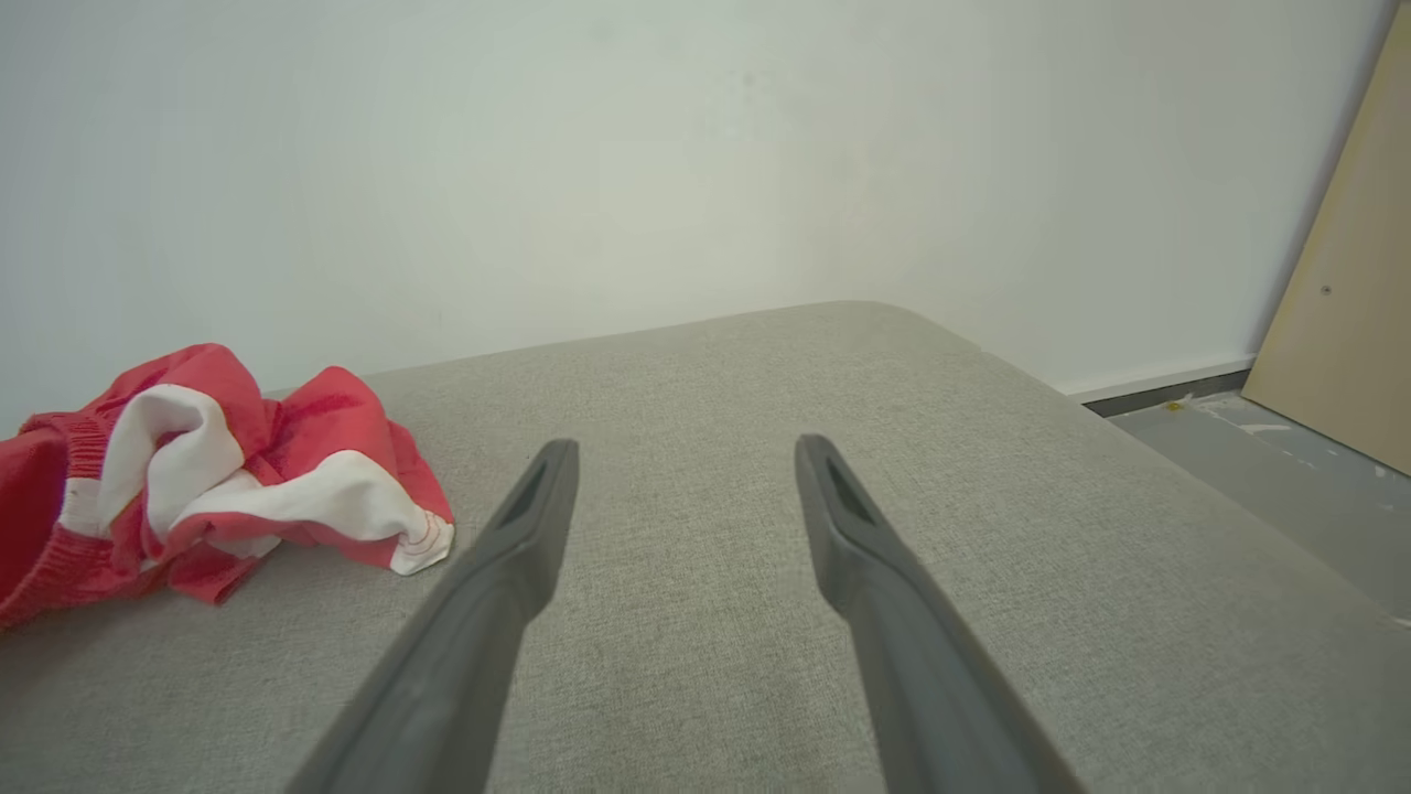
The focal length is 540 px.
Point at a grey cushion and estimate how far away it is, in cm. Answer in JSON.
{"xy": [1207, 668], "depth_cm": 19.6}
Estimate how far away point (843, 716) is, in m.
0.191
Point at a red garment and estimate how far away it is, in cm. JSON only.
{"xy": [159, 483], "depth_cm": 21.3}
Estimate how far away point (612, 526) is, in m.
0.264
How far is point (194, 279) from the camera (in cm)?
56.6
